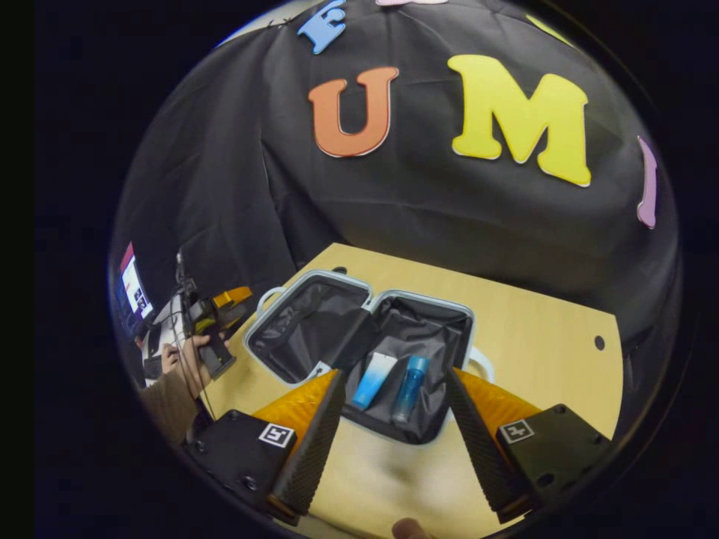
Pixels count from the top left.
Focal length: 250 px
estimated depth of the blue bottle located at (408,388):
0.343 m.
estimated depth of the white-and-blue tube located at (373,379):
0.370 m.
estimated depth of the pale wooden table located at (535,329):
0.425 m.
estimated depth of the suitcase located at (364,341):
0.449 m.
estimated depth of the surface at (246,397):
0.423 m.
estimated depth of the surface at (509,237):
0.525 m.
